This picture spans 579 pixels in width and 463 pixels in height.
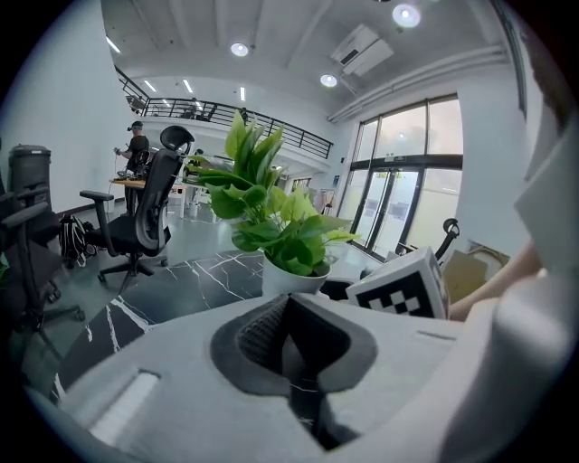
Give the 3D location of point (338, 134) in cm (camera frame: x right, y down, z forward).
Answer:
(188.6, -365.4, 443.8)

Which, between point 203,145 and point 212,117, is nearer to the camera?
point 212,117

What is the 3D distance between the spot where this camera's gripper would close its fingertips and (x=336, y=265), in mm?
409

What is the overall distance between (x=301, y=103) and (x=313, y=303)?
19.784ft

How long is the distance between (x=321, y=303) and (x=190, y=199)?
3.957m

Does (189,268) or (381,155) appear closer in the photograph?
(189,268)

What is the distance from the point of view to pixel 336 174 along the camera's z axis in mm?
4429

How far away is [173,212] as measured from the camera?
249.2 cm

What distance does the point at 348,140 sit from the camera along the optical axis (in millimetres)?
3977

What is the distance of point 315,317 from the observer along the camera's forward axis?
0.075m

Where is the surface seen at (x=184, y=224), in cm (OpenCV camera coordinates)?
(-188.2, -8.9, 209.6)

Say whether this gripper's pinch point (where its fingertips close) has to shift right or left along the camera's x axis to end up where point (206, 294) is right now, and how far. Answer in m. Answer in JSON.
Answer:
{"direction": "left", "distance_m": 0.148}

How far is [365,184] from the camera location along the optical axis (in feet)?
11.928

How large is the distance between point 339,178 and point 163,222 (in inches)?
183.28

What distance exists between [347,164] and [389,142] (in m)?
1.471

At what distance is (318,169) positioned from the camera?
4.920 m

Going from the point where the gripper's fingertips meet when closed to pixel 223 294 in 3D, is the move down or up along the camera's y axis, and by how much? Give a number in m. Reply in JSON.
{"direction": "down", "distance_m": 0.060}

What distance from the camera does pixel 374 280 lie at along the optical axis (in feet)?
0.298

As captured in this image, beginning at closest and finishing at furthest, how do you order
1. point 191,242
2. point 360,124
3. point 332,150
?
1. point 191,242
2. point 360,124
3. point 332,150

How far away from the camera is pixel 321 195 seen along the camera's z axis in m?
4.530

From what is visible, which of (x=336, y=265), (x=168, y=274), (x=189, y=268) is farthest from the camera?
(x=336, y=265)

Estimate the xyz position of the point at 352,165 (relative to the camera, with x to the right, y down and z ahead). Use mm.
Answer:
(2128, -2192, 4135)

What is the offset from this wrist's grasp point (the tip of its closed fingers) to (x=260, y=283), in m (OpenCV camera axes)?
(-0.070, 0.061, 0.165)

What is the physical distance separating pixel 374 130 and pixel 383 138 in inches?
20.41

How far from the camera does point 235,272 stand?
0.285 metres

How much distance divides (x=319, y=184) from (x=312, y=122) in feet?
7.816

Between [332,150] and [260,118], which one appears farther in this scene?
[332,150]
